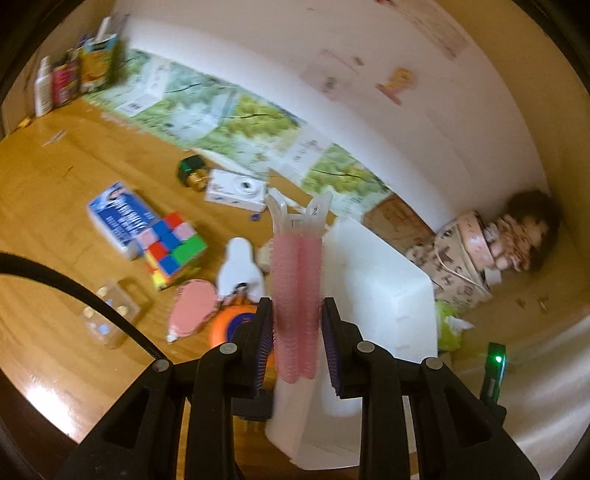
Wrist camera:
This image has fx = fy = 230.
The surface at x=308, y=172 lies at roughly 44.2 cm from the camera.
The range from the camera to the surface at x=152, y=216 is 21.9 cm.
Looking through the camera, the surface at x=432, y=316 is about 33.5 cm away.
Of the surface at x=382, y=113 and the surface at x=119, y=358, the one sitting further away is the surface at x=382, y=113.
